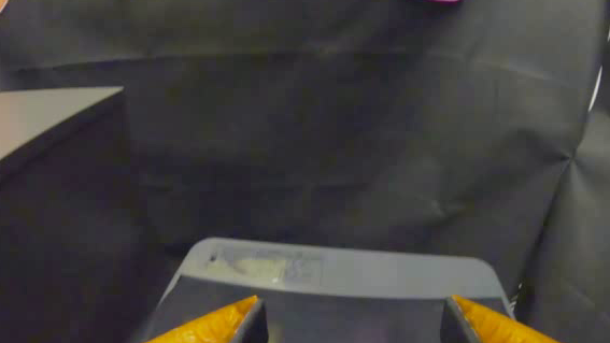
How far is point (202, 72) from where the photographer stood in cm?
61.8

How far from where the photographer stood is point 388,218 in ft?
2.723

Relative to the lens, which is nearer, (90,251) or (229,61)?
(90,251)

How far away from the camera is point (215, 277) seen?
0.347 meters

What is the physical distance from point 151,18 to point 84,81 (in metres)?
0.228

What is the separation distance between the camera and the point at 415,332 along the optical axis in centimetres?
29.4

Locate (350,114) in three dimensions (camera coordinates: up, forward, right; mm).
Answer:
(131, 680, 88)

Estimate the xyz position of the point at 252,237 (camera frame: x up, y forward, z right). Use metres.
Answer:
(-0.195, 0.888, -0.141)

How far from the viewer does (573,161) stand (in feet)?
1.690

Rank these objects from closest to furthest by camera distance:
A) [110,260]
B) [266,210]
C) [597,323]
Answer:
[110,260]
[597,323]
[266,210]

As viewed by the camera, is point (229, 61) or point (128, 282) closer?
point (128, 282)

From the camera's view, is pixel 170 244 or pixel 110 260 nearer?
pixel 110 260

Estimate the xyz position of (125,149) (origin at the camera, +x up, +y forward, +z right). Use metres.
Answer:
(0.025, 0.320, -0.186)

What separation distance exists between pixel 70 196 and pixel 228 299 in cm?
19.0

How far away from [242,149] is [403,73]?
0.374 meters

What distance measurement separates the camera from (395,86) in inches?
25.28

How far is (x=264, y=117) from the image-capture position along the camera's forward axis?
682mm

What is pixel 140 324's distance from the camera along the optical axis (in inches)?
12.36

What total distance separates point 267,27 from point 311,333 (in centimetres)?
54.8

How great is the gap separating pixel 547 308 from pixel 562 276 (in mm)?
94

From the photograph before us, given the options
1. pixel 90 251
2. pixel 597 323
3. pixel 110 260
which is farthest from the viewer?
pixel 597 323

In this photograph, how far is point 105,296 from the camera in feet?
0.915

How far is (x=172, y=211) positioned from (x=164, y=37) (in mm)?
485
